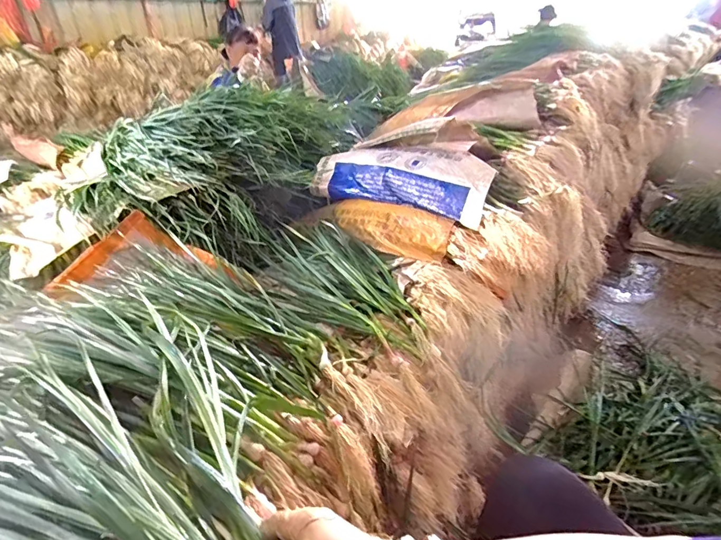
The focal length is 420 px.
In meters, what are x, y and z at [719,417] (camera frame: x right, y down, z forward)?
(0.873, 0.360, 1.031)

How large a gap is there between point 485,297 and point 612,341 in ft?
2.479

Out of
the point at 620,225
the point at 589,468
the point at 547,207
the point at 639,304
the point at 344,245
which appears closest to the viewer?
the point at 589,468

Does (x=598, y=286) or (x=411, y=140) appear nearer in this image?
(x=411, y=140)

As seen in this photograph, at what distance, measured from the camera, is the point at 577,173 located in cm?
122.5

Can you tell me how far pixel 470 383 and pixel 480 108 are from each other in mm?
901

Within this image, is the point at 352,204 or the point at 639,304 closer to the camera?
the point at 352,204

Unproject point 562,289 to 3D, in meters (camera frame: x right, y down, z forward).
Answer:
(0.589, 0.056, 1.234)

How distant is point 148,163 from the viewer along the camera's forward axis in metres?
1.180

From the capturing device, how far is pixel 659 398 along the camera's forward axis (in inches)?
41.82

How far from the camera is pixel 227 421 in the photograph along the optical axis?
1.714 feet

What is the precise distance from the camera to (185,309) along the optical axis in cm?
77.7

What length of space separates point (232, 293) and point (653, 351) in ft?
4.380

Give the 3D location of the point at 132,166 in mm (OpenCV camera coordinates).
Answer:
(-645, -292, 1200)

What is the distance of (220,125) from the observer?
3.910ft

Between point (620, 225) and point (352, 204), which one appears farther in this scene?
point (620, 225)

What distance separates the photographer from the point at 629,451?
90.4 centimetres

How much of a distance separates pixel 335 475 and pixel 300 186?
0.899 metres

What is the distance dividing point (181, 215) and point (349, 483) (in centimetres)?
79.3

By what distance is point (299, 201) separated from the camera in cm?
126.2

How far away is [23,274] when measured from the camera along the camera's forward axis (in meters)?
0.931

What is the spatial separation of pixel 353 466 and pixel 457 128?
2.997ft

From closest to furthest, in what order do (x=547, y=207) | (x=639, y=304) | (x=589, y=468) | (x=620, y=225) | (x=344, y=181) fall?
(x=589, y=468) < (x=547, y=207) < (x=344, y=181) < (x=639, y=304) < (x=620, y=225)
